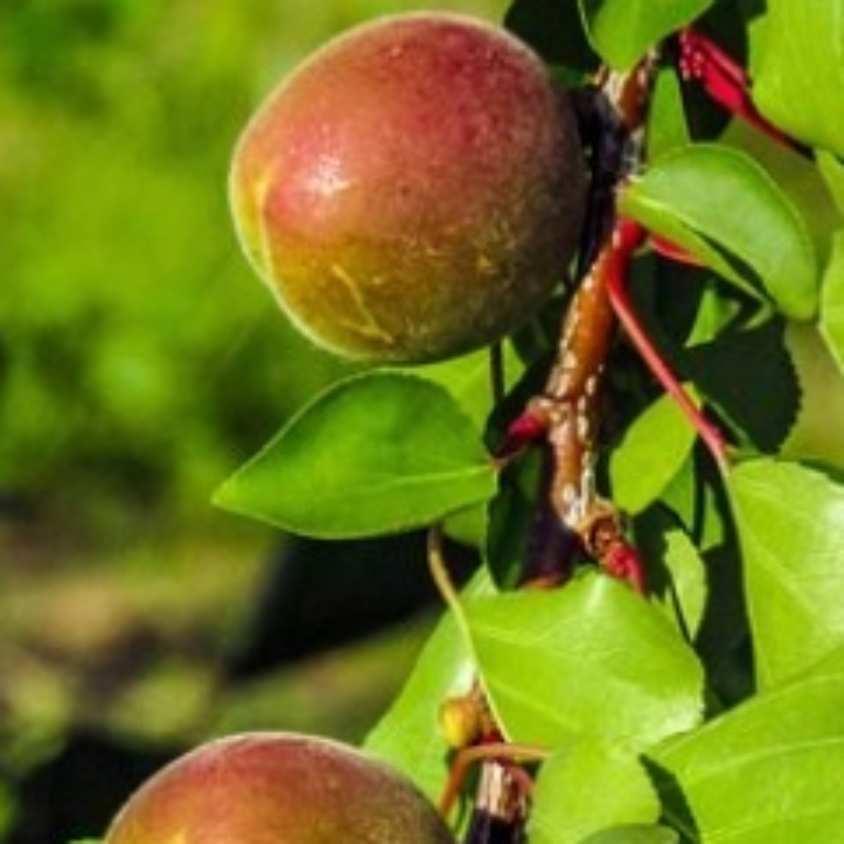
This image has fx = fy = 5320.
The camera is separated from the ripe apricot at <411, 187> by 0.607 meters.
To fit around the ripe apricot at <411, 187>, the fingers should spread 0.040 meters.
